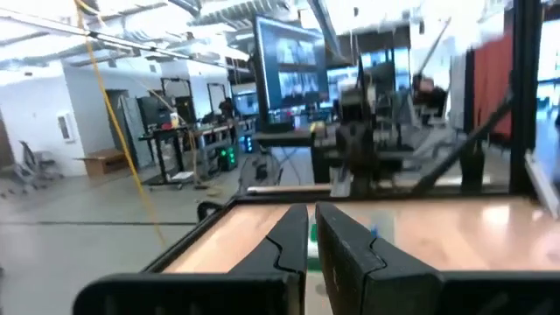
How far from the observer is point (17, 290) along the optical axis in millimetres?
2097

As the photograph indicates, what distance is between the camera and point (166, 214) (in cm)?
330.6

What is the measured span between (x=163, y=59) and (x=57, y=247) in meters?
3.726

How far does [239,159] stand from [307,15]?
265.9 cm

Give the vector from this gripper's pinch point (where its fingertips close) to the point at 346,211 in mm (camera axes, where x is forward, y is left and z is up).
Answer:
(594, -150, -107)

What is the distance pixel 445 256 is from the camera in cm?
46.1

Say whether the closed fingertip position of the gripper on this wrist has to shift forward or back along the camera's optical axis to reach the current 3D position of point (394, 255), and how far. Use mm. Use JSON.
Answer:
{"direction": "back", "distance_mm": 45}

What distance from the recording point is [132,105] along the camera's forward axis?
5014 millimetres

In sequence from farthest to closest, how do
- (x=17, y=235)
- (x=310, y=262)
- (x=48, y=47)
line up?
(x=48, y=47) > (x=17, y=235) > (x=310, y=262)

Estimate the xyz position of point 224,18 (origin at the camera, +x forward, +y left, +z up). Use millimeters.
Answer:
(4466, 916, 2247)

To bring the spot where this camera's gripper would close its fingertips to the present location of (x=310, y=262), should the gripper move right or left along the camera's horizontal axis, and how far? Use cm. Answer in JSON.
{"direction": "right", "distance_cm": 2.4}

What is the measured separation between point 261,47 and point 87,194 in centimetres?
480.5

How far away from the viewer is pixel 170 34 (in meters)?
5.059

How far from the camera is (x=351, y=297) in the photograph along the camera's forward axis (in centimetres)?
6.9

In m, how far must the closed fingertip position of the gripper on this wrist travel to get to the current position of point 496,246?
0.519

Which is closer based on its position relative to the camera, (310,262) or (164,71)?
(310,262)

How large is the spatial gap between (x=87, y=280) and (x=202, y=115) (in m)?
3.581

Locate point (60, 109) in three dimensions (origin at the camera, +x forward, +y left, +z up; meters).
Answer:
(5.433, 4.290, 0.986)

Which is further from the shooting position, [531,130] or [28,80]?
[28,80]

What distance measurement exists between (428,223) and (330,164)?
24.23 inches

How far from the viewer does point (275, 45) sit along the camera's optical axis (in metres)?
1.377

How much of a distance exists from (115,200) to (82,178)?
6.455 feet

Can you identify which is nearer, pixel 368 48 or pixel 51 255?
pixel 51 255

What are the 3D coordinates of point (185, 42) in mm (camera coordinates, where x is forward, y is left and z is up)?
(5252, 1810, 2203)

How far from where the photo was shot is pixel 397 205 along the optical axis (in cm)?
70.5

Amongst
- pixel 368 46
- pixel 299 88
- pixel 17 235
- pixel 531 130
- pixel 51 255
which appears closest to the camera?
pixel 531 130

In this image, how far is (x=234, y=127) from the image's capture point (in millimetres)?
5190
